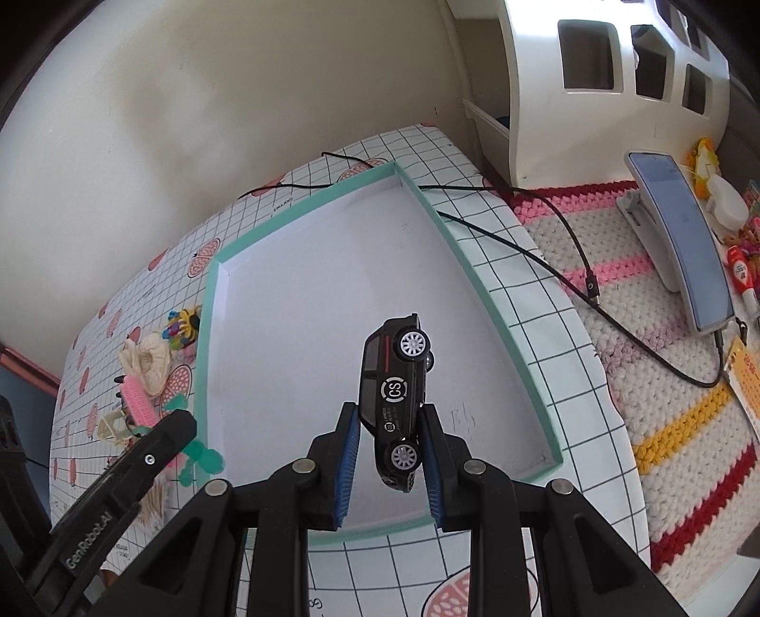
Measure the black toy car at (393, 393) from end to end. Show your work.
Actual size ≈ 6.6 cm
Endpoints: (383, 481), (403, 317)
Size in pixels = sqrt((403 - 383)^2 + (481 - 317)^2) = 165 px
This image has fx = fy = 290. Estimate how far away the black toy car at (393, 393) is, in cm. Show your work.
Depth = focal length * actual size / size in pixels = 290 * 6.6 / 165 = 11.6 cm
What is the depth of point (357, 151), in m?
0.359
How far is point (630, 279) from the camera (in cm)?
17.3
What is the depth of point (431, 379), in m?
0.179
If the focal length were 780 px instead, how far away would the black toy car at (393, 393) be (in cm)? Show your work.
Depth = focal length * actual size / size in pixels = 780 * 6.6 / 165 = 31.2 cm
